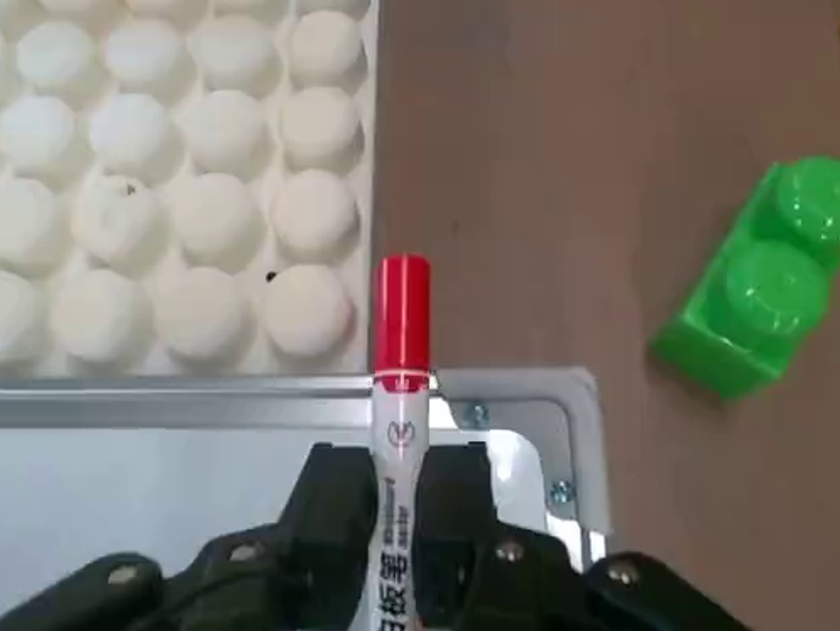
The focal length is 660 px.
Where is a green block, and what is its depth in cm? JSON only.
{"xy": [768, 276], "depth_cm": 16.9}
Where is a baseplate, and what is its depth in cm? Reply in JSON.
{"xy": [114, 200], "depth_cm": 20.1}
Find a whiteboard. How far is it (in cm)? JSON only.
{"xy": [97, 469], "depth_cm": 18.5}
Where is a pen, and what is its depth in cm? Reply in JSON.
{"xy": [401, 417], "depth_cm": 13.5}
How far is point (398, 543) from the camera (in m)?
0.13
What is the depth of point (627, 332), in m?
0.22
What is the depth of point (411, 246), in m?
0.23
